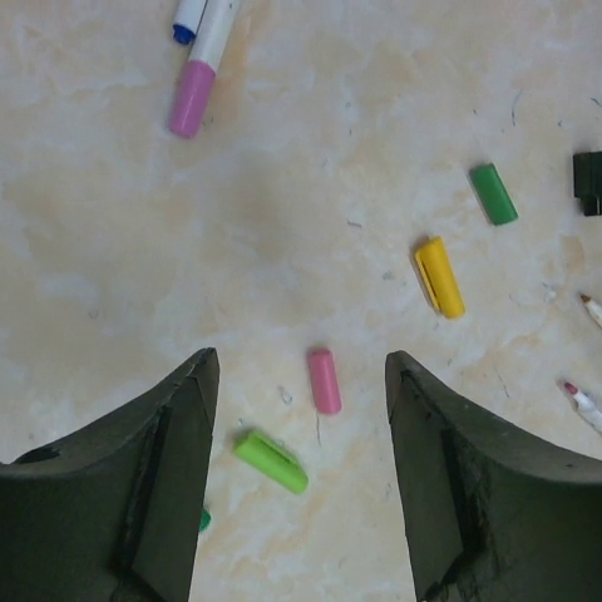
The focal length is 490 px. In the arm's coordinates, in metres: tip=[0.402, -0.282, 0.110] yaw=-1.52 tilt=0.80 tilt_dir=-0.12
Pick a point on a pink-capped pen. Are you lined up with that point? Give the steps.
Pink-capped pen: pixel (192, 98)
Where the gripper would land if lowered straight down: (274, 325)
Error right in the image ~ -0.036 m
Error up in the image ~ 0.101 m
Image right, in the arm's axes = (cos(yaw), sin(yaw)) = (cos(-1.52), sin(-1.52)) = (0.051, -0.999)
Image up, in the arm's axes = (-sin(yaw), cos(yaw)) = (0.999, 0.051)
Move = error right * image right + error up * image up = -0.036 * (0.051, -0.999) + 0.101 * (0.999, 0.051) = (0.099, 0.041) m
Goal = tip + move = (0.402, -0.282) + (0.099, 0.041) = (0.501, -0.241) m
Length of the move = sqrt(0.099**2 + 0.041**2) = 0.107 m
Lined up (within 0.02 m)? 0.107 >= 0.02, so no
